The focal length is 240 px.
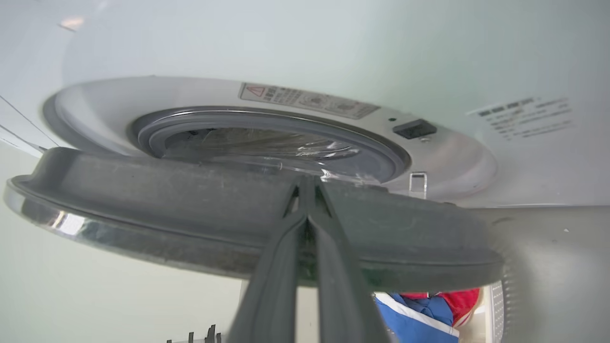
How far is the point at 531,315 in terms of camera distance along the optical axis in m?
0.423

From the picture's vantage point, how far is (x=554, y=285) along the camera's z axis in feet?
1.332

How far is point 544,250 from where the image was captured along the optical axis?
0.428m

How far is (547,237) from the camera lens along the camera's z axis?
42.9 centimetres

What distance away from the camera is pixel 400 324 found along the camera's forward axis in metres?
0.495

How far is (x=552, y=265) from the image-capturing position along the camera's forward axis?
0.414 m

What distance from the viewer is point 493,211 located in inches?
20.09

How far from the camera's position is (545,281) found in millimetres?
418

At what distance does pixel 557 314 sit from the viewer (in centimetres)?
39.4
